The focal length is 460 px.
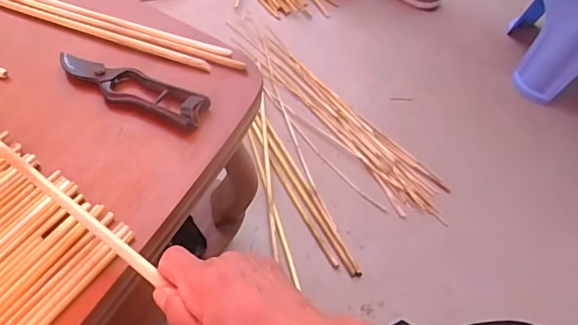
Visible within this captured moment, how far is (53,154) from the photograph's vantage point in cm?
44.0

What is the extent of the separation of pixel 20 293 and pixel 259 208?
21.25 inches

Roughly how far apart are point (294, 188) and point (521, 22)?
0.79 meters

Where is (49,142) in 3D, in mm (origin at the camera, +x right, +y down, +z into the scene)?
(-248, -20, 449)

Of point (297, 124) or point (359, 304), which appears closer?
point (359, 304)

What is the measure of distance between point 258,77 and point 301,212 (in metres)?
0.40

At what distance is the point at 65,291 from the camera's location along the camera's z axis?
361 millimetres

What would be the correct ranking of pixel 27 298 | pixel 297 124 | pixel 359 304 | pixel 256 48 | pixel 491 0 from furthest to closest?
pixel 491 0 → pixel 256 48 → pixel 297 124 → pixel 359 304 → pixel 27 298

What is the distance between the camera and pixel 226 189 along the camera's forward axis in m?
0.73

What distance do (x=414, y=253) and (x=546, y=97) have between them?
0.50m

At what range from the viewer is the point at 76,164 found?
0.44 m

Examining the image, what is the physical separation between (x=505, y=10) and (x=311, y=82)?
25.67 inches

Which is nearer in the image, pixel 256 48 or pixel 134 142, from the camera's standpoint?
pixel 134 142

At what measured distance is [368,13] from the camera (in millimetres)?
1345

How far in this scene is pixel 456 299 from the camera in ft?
2.68

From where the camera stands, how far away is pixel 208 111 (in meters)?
0.49

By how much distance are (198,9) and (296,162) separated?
0.55 meters

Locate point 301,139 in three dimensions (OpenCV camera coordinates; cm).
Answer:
(2.2, -4.9, 99.0)

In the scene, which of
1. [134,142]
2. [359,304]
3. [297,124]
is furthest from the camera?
[297,124]

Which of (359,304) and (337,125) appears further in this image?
(337,125)

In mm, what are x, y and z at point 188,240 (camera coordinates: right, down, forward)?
(-154, 117, 698)

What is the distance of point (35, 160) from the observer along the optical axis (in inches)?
16.74

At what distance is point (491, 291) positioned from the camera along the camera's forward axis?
2.823ft
